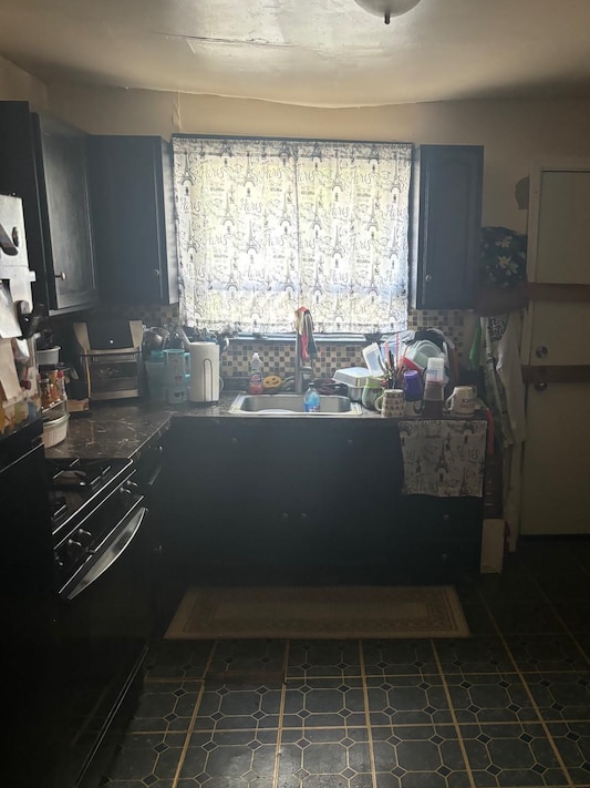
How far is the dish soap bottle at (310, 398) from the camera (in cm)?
319.5
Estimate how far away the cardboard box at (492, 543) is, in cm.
334.2
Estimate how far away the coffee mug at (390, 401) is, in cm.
301.4
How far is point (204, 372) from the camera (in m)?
3.104
